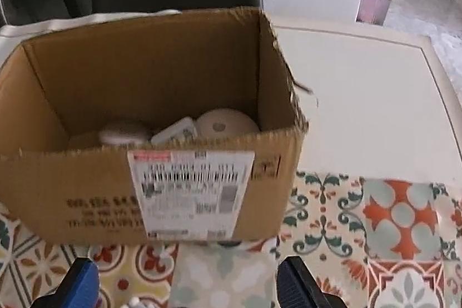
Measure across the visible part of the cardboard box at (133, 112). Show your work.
True span ≈ 20.0 cm
Edge pixels: (131, 18), (138, 243)
Apparent span = √((138 − 131)² + (243 − 18)²) = 225 px
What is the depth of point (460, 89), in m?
1.300
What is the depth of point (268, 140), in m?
0.188
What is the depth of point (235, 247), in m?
0.316
